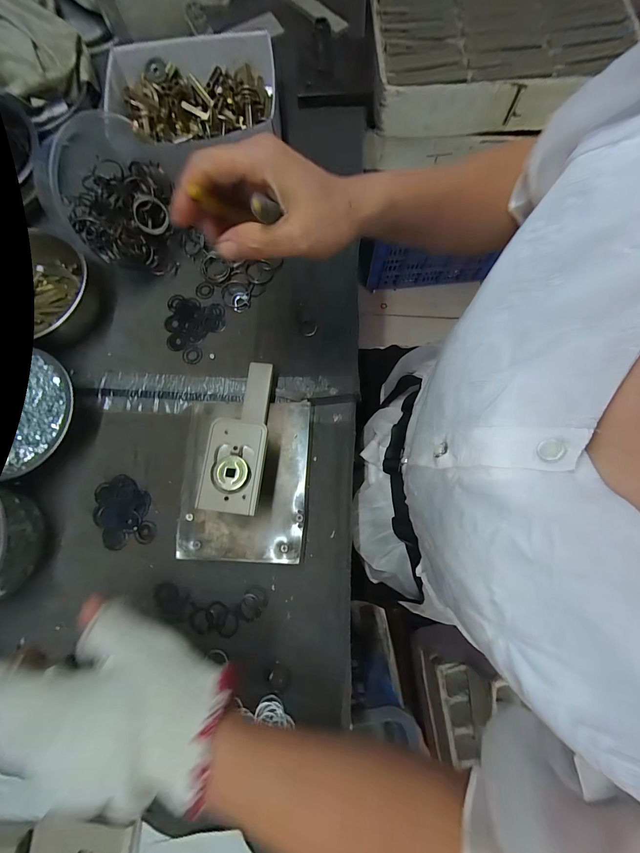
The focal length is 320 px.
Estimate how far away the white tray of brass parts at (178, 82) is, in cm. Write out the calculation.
Edge pixels: (104, 98), (275, 81)
Physical span ≈ 21.4 cm
Span in pixels = √((275 − 104)² + (98 − 81)²) = 172 px
Distance from the camera = focal length × physical span ÷ span in pixels = 320 × 21.4 ÷ 172 = 39.8 cm
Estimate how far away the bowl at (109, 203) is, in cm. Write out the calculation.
Edge pixels: (62, 126), (174, 272)
Physical span ≈ 21.6 cm
Span in pixels = √((174 − 62)² + (272 − 126)²) = 184 px
Distance from the camera = focal length × physical span ÷ span in pixels = 320 × 21.6 ÷ 184 = 37.6 cm
